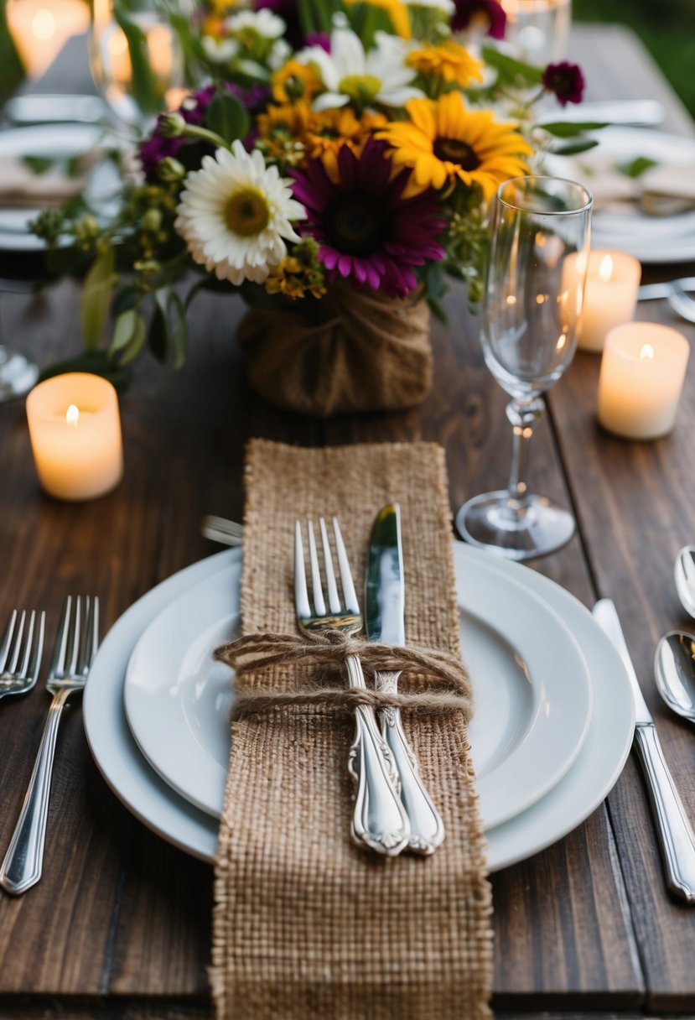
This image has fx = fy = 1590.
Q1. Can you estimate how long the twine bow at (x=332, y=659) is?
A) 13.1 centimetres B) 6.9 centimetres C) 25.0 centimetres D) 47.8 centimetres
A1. A

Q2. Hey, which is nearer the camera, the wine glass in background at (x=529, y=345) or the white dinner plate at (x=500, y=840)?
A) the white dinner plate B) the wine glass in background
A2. A

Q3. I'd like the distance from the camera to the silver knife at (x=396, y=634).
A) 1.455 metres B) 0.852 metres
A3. B

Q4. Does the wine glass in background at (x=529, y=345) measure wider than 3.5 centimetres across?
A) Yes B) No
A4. A

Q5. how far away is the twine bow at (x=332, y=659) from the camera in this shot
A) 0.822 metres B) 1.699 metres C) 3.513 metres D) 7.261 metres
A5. A

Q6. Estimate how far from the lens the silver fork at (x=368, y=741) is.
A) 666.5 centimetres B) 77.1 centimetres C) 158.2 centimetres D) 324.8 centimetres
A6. B

